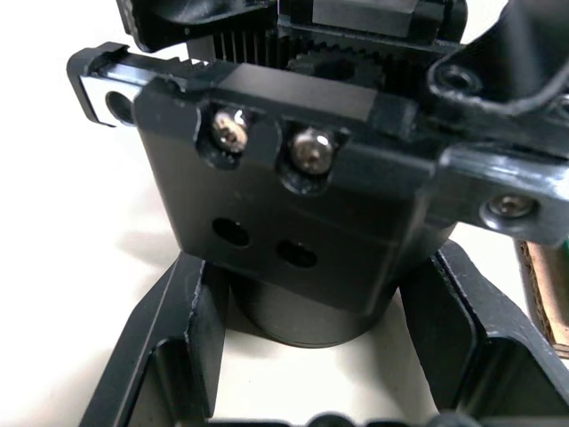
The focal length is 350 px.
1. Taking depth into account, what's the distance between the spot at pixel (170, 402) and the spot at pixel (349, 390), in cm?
About 4.2 centimeters.
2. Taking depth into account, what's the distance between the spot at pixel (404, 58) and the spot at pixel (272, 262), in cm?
About 4.2 centimeters.
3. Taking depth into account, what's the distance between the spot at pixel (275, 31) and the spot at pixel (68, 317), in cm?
About 8.7 centimeters.
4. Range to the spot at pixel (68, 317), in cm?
About 9.2 centimeters.
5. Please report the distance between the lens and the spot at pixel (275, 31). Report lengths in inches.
About 2.5 inches.
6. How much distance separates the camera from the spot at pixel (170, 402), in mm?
About 61 millimeters.
